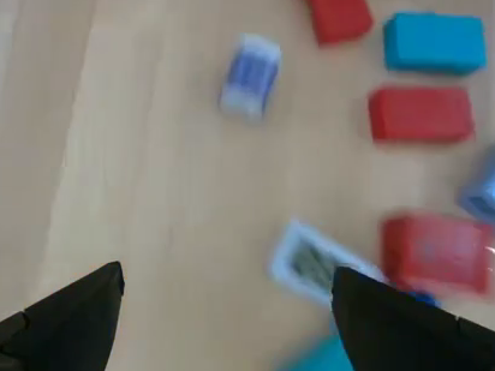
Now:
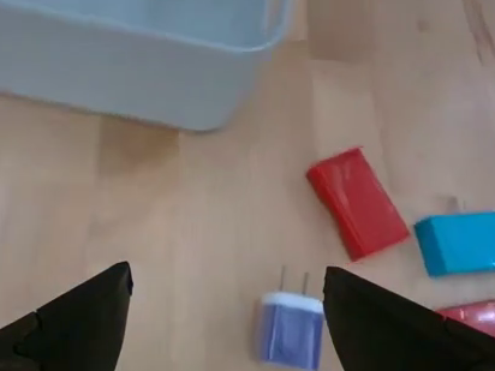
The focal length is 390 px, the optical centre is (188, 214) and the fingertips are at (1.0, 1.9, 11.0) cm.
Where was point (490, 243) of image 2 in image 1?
[449, 42]
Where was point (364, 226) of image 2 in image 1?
[333, 11]
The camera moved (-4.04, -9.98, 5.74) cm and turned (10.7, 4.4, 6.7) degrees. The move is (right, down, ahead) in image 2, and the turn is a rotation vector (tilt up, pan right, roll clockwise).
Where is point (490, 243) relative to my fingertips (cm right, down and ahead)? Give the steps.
Same point in image 1: (449, 42)
Lens distortion: small
Corrected for the turn = (449, 42) rotated by (-10.7, -4.4, -6.7) degrees = (378, 105)
Parallax in y = 105 − 243 = -138 px
Pixels from centre = 105 − 214 = -109 px
Depth = (focal length × move down − pixels from centre × move ahead) ÷ parallax = (390 × (-9.98) − (-109) × 5.74) ÷ (-138) = (-3892.2 − (-625.66)) ÷ (-138) = -3266.54 ÷ (-138) = 23.7 cm
Right of the camera ≈ 18.6 cm
Down from the camera ≈ 1.8 cm
From the fingertips = (right, down, depth) − fingertips = (18.6, 1.8, 23.7) − (1.0, 1.9, 11.0) = (17.6, -0.1, 12.7) cm
Would closing now pinch that exact spot? no
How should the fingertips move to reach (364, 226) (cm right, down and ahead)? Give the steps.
Same point in image 1: (333, 11)
Lens distortion: small
Corrected for the turn = (333, 11) rotated by (-10.7, -4.4, -6.7) degrees = (272, 87)
Parallax in y = 87 − 226 = -139 px
Pixels from centre = 87 − 214 = -127 px
Depth = (focal length × move down − pixels from centre × move ahead) ÷ parallax = (390 × (-9.98) − (-127) × 5.74) ÷ (-139) = (-3892.2 − (-728.98)) ÷ (-139) = -3163.22 ÷ (-139) = 22.8 cm
Right of the camera = (x − centre x) × depth ÷ focal length = (364 − 188) × 22.8 ÷ 390 = 10.3 cm
Down from the camera = (y − centre y) × depth ÷ focal length = (226 − 214) × 22.8 ÷ 390 = 0.7 cm
From the fingertips = (right, down, depth) − fingertips = (10.3, 0.7, 22.8) − (1.0, 1.9, 11.0) = (9.3, -1.2, 11.8) cm
Would closing now pinch that exact spot? no
